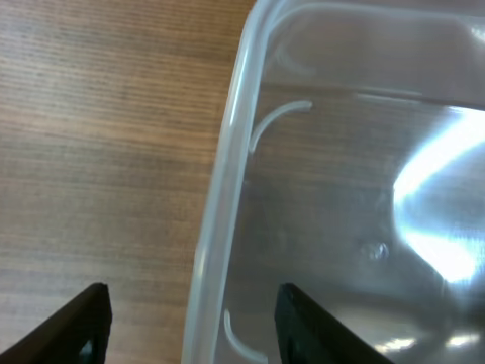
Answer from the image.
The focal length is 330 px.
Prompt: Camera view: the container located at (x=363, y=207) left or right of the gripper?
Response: Right.

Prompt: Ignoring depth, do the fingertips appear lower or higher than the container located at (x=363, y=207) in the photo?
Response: Lower.

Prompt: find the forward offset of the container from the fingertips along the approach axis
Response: Around 79mm.

